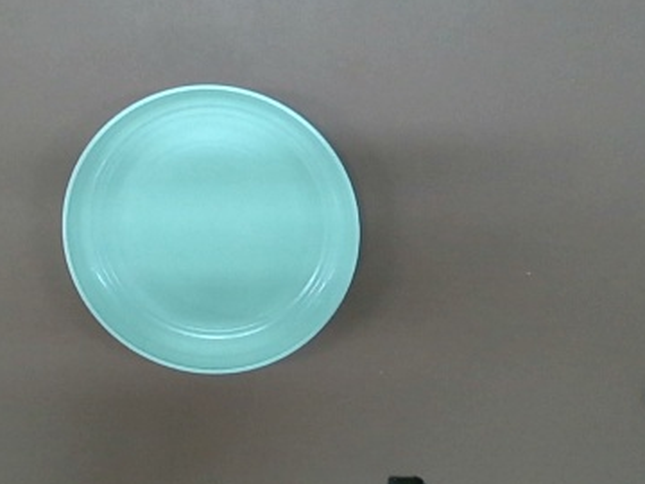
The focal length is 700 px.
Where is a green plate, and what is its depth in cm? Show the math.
Pixel: (212, 232)
Edge pixels: (63, 229), (359, 229)
Span in pixels = 359 − 63 = 296 px
True span ≈ 19.7 cm
Depth = focal length × true span / span in pixels = 700 × 19.7 / 296 = 46.6 cm
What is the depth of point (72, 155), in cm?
47.8
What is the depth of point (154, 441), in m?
0.53
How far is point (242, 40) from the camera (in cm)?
45.2
